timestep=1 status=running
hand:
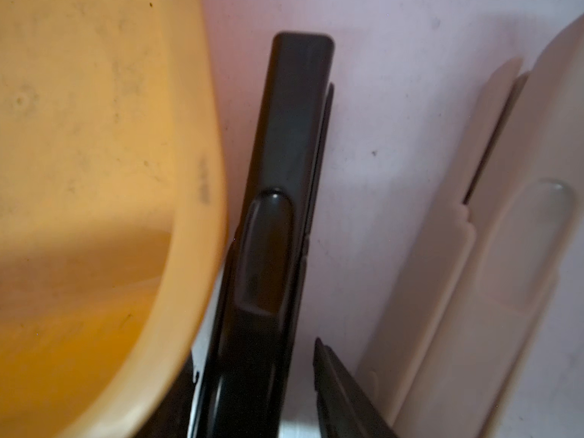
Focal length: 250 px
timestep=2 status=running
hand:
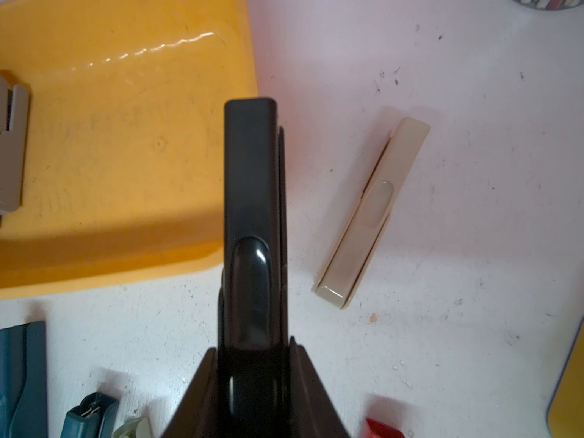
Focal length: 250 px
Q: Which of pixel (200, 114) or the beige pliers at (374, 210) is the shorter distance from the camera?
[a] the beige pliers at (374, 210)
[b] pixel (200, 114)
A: a
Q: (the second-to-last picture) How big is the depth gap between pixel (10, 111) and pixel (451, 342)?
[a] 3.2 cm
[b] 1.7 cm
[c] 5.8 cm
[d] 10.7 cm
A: a
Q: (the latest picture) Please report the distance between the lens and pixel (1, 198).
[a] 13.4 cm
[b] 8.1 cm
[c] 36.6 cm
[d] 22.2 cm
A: d
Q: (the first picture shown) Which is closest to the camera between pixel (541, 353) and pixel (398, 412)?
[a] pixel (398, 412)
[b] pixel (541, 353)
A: a
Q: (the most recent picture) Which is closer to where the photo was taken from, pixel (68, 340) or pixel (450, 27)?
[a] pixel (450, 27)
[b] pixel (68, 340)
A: b
